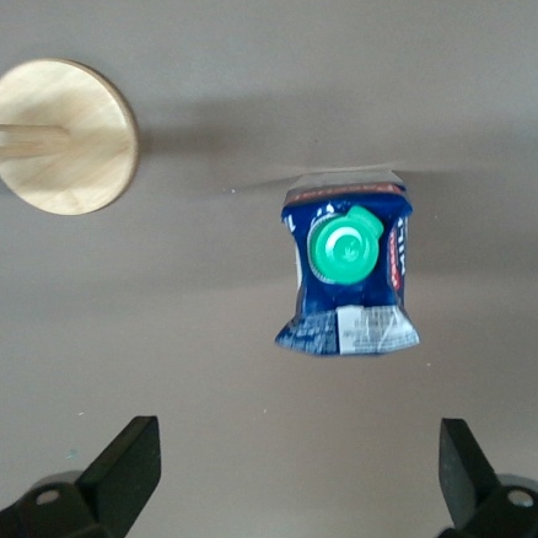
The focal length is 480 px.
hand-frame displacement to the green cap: 1.6 centimeters to the right, 6.9 centimeters up and 5.5 centimeters forward
